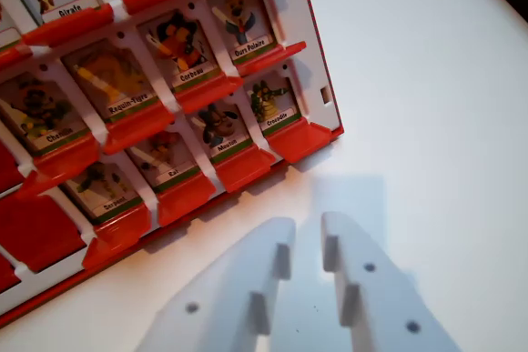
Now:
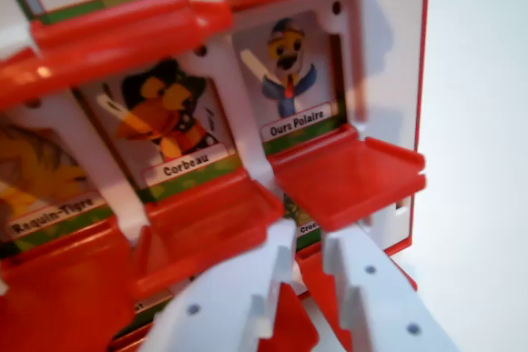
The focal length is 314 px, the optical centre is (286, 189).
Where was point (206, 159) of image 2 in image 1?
[201, 71]
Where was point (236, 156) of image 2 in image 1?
[218, 69]
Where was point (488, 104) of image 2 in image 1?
[394, 42]
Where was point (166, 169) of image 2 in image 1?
[181, 77]
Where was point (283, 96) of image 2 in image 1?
[238, 32]
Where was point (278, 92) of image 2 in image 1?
[235, 29]
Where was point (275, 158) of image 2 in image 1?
[240, 68]
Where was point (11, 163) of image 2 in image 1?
[109, 71]
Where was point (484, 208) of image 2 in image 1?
[397, 109]
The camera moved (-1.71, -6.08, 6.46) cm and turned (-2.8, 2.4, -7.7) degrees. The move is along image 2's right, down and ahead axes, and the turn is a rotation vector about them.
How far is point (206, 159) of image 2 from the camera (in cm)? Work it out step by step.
Match in image 1: (201, 71)
Lens distortion: small
With the camera's turn undone = (201, 71) rotated by (2.8, -2.4, 7.7) degrees = (203, 40)
Parallax in y = 40 − 159 = -119 px
Pixels from centre = 40 − 189 = -149 px
Depth = (focal length × move down − pixels from centre × move ahead) / parallax = (314 × (-6.08) − (-149) × 6.46) / (-119) = (-1909.12 − (-962.54)) / (-119) = -946.58 / (-119) = 8.0 cm
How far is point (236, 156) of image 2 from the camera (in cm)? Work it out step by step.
Match in image 1: (218, 69)
Lens distortion: small
With the camera's turn undone = (218, 69) rotated by (2.8, -2.4, 7.7) degrees = (221, 41)
Parallax in y = 41 − 156 = -115 px
Pixels from centre = 41 − 189 = -148 px
Depth = (focal length × move down − pixels from centre × move ahead) / parallax = (314 × (-6.08) − (-148) × 6.46) / (-115) = (-1909.12 − (-956.08)) / (-115) = -953.04 / (-115) = 8.3 cm
